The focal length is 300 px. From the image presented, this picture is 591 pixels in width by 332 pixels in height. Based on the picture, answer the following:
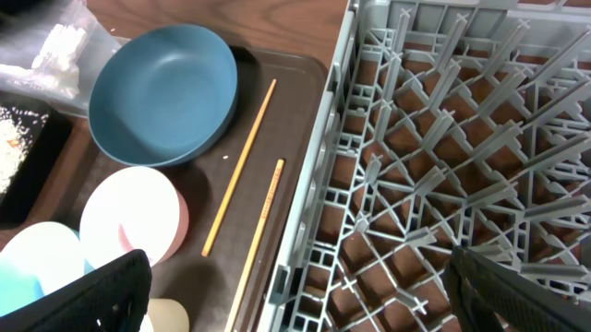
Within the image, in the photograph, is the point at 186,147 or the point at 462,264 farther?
the point at 186,147

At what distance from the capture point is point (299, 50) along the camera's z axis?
16.44 inches

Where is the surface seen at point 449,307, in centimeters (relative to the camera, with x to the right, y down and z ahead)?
(15.2, 13.9, 28.9)

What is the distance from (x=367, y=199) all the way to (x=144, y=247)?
270 mm

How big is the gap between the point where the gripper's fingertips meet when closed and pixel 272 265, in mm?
247

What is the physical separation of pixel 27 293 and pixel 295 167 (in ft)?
1.17

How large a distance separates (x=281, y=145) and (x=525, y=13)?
30.3 cm

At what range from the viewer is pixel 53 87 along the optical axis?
14.35 inches

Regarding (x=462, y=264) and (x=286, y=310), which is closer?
(x=462, y=264)

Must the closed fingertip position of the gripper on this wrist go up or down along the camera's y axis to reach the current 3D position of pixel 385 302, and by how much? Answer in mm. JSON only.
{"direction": "down", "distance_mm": 102}

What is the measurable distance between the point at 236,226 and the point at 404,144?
0.22 meters

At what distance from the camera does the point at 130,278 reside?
0.274ft

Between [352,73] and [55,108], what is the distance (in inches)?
16.70

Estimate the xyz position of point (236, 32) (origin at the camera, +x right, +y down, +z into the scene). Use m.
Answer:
(-0.084, -0.198, 0.447)

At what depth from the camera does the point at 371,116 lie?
14.17 inches

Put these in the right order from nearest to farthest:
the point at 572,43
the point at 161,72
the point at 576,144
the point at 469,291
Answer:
1. the point at 469,291
2. the point at 576,144
3. the point at 572,43
4. the point at 161,72

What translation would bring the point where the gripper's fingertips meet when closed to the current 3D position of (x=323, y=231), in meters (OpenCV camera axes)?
(0.034, 0.039, 0.235)

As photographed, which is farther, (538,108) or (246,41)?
(246,41)

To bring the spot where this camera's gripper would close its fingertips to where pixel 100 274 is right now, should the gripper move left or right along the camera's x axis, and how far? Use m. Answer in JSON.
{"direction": "left", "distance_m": 0.049}

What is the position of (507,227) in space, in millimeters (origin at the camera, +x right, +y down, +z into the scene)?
(213, 62, 295)

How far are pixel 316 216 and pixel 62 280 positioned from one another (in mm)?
324

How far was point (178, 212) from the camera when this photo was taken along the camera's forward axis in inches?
12.63

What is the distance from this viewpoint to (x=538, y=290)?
0.07 metres

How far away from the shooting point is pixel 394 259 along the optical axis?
31.0 cm

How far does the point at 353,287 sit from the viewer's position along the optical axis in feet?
1.00

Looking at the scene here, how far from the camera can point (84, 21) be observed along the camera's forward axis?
383 millimetres

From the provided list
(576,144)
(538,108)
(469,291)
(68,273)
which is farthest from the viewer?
(68,273)
